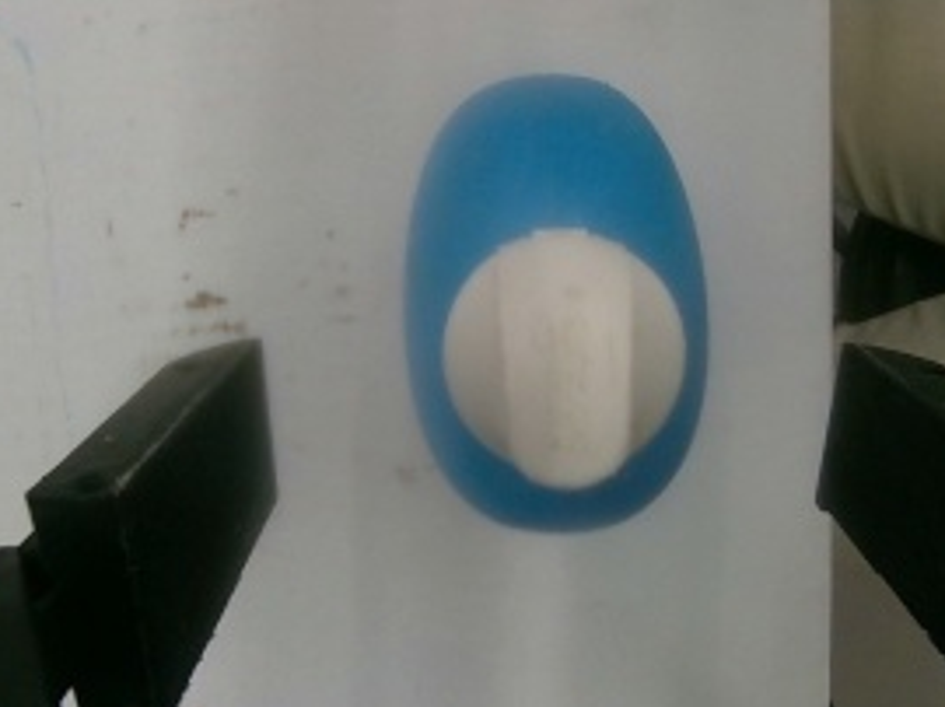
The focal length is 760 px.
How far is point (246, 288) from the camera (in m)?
0.29
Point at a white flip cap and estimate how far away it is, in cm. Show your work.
Location: (561, 344)
Endpoints: (479, 269), (650, 440)
Apparent span = sqrt((650 - 479)^2 + (440 - 269)^2) = 242 px
True span ≈ 3.2 cm
Depth = focal length * true span / apparent span = 760 * 3.2 / 242 = 10.0 cm
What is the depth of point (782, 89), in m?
0.28
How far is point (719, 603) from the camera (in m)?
0.30
